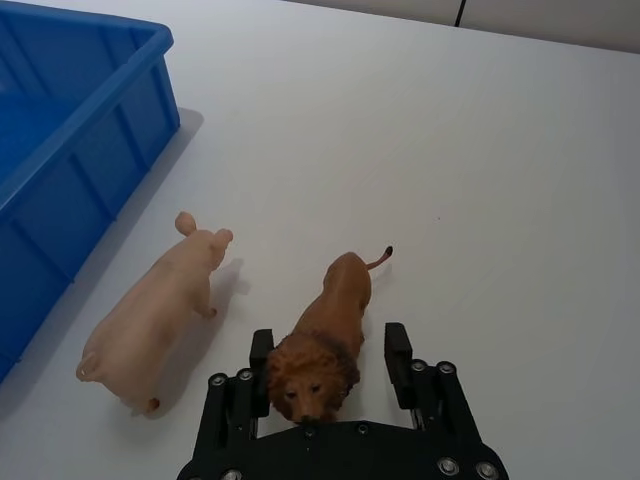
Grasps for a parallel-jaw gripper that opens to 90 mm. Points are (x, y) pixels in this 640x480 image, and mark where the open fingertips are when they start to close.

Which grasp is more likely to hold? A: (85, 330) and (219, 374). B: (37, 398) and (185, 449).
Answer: A

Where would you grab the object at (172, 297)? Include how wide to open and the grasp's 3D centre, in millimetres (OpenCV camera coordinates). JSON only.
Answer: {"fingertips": [[124, 281], [235, 354]], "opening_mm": 73, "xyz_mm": [-70, 37, 194]}

